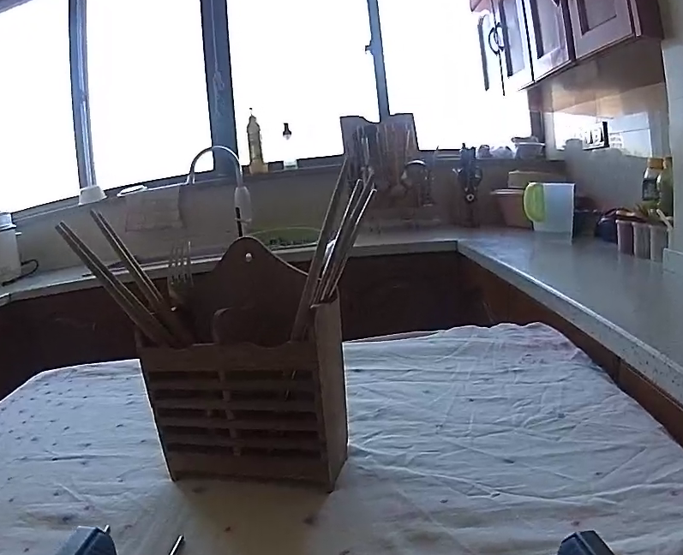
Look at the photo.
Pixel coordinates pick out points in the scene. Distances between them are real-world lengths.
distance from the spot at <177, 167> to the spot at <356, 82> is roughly 0.8 m
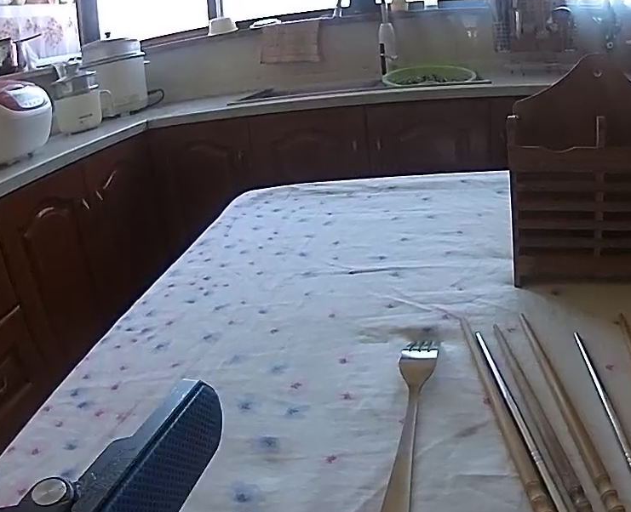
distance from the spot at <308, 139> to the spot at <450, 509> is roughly 1.4 m
